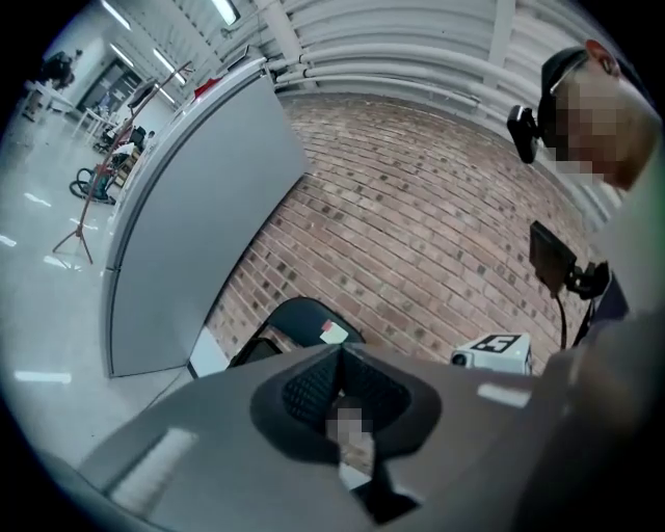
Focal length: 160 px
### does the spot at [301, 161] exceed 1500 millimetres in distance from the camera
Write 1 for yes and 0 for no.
0

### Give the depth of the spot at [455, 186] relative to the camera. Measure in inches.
approx. 23.8 inches

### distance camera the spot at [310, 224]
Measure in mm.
approx. 742 millimetres

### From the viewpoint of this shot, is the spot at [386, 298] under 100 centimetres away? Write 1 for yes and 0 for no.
1

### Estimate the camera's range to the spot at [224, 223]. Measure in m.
approx. 0.563 metres

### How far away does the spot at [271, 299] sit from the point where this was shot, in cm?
approx. 70.0 centimetres

